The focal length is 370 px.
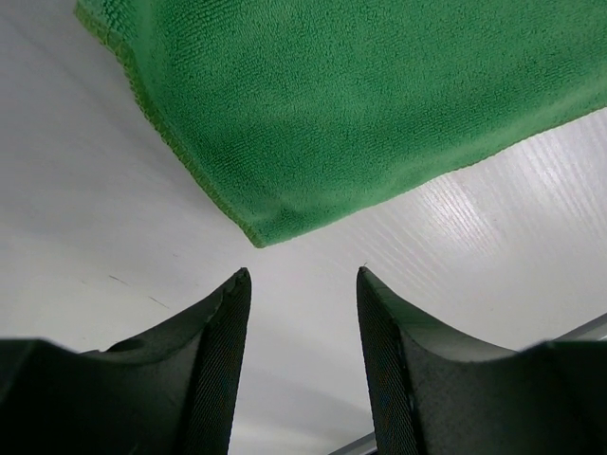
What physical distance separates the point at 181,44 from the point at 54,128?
0.198ft

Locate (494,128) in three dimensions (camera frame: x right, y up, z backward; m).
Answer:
(0.085, 0.046, -0.167)

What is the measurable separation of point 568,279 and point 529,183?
11.9 cm

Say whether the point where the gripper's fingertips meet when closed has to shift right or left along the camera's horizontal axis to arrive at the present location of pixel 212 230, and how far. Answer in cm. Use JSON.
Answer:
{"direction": "left", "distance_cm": 4.5}

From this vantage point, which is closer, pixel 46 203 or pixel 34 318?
pixel 46 203

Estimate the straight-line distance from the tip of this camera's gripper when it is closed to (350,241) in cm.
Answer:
6.4

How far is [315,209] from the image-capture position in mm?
174

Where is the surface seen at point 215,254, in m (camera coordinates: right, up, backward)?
(-0.048, -0.013, -0.194)

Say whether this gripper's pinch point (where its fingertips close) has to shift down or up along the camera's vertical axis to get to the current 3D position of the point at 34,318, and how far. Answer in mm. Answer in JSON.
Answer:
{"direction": "down", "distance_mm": 30}

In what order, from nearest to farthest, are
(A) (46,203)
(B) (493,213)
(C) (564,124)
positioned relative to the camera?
(A) (46,203) < (C) (564,124) < (B) (493,213)

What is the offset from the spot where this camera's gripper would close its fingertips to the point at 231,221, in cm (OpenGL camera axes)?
(-3.5, 2.2, -3.3)

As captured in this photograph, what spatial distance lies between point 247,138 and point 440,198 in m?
0.109

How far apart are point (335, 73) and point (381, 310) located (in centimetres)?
9.1

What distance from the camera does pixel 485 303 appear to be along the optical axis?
0.899 ft

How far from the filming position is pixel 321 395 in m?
0.325

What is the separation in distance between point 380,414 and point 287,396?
0.761 feet

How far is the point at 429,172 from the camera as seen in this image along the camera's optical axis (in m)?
0.179

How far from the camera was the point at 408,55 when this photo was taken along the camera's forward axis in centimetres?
14.1

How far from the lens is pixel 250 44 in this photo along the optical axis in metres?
0.126

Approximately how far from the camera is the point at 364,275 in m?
0.136

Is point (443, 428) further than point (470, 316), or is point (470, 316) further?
point (470, 316)

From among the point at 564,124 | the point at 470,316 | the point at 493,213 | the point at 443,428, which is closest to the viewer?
the point at 443,428

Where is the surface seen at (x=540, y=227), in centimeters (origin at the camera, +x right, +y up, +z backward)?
(14.6, 0.2, -22.9)

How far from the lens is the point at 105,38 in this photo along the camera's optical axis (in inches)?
4.46

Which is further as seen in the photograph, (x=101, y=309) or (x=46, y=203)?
(x=101, y=309)

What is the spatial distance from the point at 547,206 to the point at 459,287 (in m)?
0.075

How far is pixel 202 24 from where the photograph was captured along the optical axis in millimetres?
119
